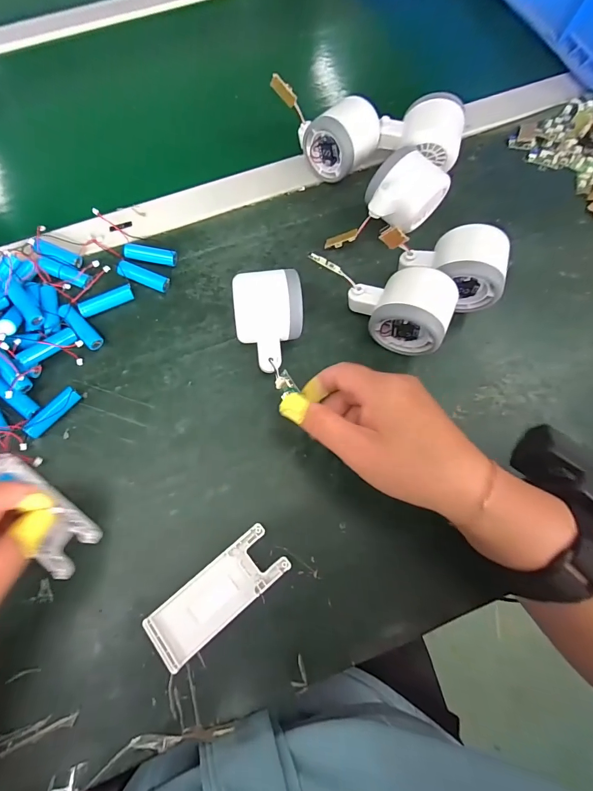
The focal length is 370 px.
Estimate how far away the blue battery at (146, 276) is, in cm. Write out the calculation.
Endpoints: (117, 265), (168, 287)
True size ≈ 5.3 cm
Size in the image = √((168 - 117)² + (287 - 265)²) = 56 px
Distance = focal length × true size / size in the image = 370 × 5.3 / 56 = 35.0 cm
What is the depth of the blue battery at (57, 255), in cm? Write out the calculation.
Endpoints: (33, 243), (82, 263)
True size ≈ 5.1 cm
Size in the image = √((82 - 33)² + (263 - 243)²) = 53 px
Distance = focal length × true size / size in the image = 370 × 5.1 / 53 = 35.6 cm
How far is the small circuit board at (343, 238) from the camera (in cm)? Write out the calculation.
Endpoints: (323, 247), (358, 233)
True size ≈ 3.6 cm
Size in the image = √((358 - 323)² + (247 - 233)²) = 38 px
Distance = focal length × true size / size in the image = 370 × 3.6 / 38 = 35.1 cm
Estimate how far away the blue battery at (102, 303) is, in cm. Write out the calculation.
Endpoints: (79, 312), (132, 291)
True size ≈ 5.4 cm
Size in the image = √((132 - 79)² + (312 - 291)²) = 57 px
Distance = focal length × true size / size in the image = 370 × 5.4 / 57 = 35.1 cm
